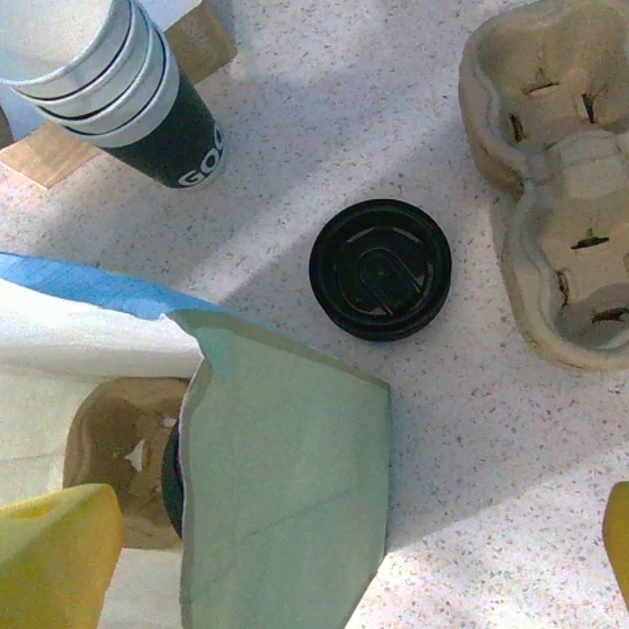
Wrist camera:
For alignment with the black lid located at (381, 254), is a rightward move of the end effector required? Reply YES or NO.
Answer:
YES
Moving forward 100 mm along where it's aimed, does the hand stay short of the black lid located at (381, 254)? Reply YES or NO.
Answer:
YES
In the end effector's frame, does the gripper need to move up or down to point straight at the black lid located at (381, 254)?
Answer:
down
